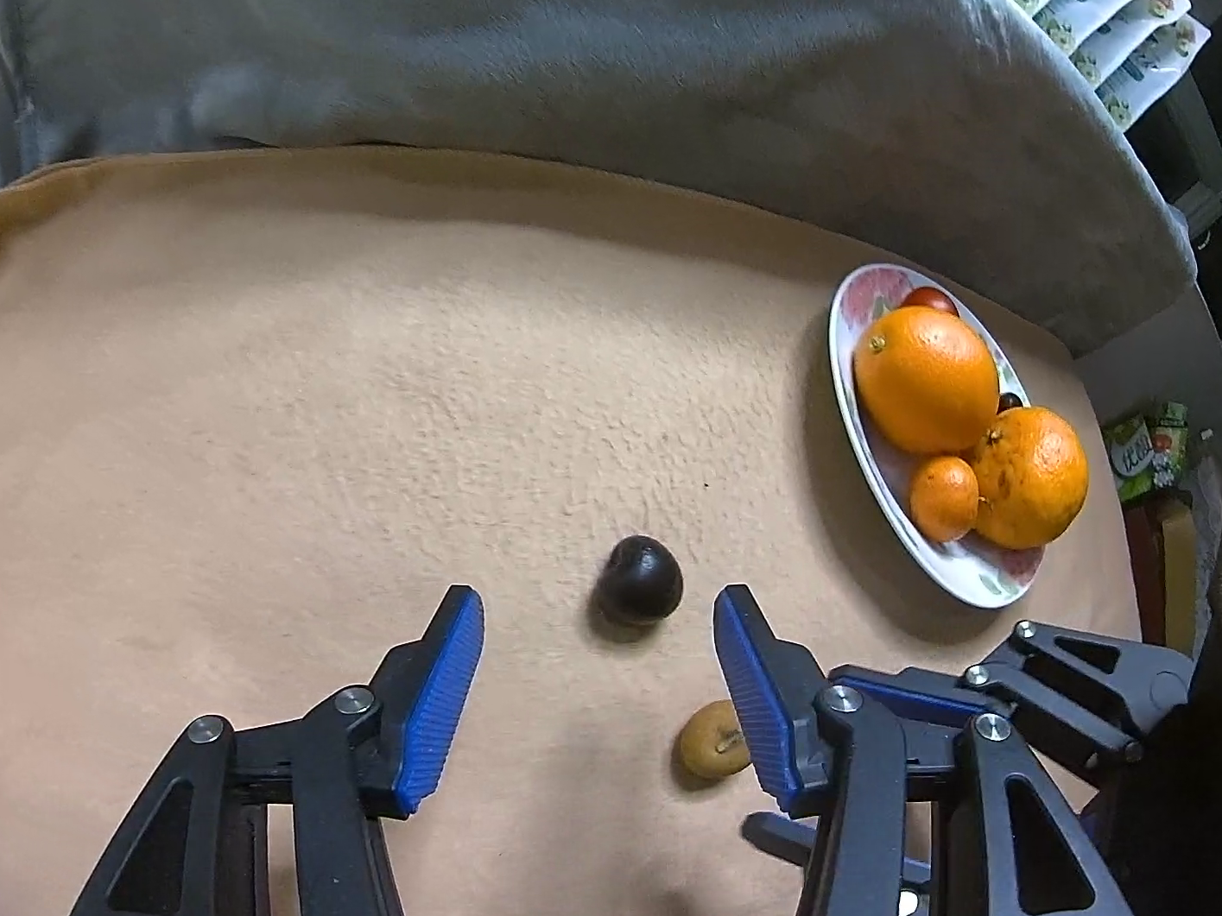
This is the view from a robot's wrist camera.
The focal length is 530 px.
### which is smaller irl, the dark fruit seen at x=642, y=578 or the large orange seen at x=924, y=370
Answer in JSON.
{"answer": "dark fruit"}

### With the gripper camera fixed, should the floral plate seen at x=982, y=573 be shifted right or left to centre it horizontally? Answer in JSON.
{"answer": "left"}

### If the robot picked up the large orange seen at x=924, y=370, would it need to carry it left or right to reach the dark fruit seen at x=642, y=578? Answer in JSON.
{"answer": "left"}

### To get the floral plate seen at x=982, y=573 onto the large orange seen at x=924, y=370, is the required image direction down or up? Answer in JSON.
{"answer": "up"}

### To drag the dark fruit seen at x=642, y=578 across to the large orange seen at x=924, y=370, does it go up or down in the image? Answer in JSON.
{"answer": "up"}

